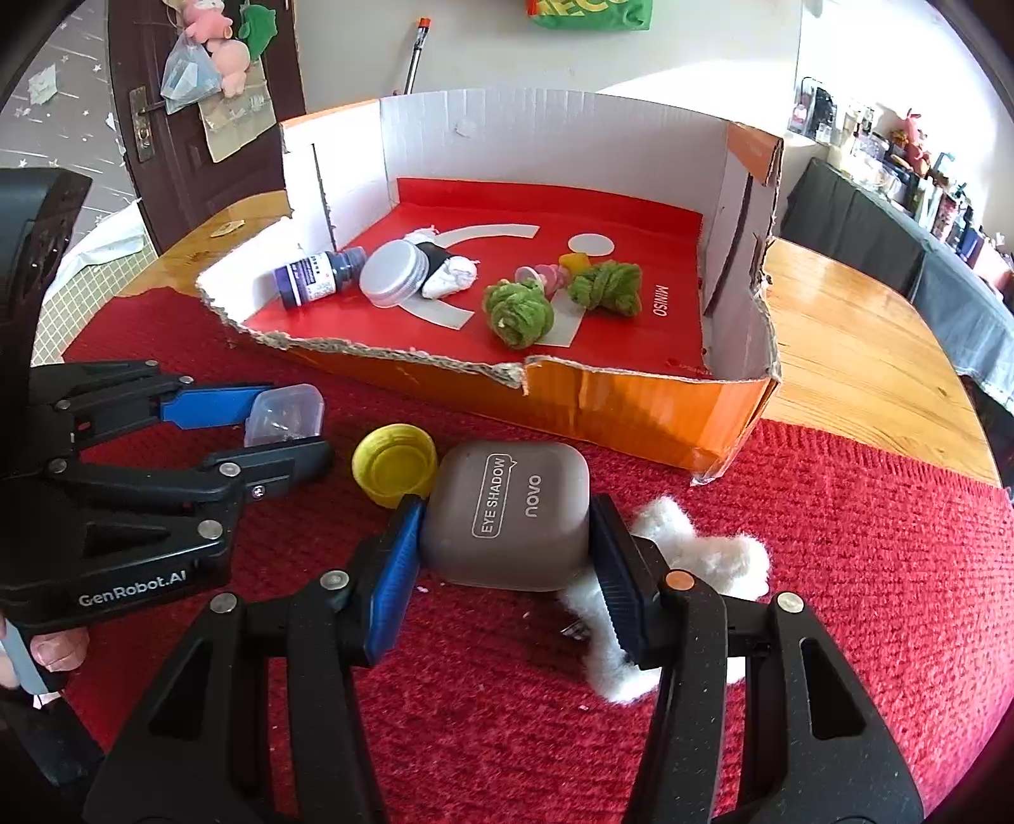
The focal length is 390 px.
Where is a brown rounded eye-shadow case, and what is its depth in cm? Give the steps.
Position in the image: (511, 514)
Endpoints: (425, 509), (588, 519)
Span in the image = sqrt((588 - 425)^2 + (519 - 509)^2) = 163 px
Real span: about 4.7 cm
Distance from the camera = focal length * real span / span in the image = 390 * 4.7 / 163 = 11.2 cm
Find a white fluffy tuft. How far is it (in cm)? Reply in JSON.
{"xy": [691, 558], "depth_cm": 10.1}
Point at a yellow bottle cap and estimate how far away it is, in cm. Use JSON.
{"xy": [397, 463], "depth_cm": 14.1}
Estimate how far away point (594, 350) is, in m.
0.175
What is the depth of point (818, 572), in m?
0.105
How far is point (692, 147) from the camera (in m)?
0.203
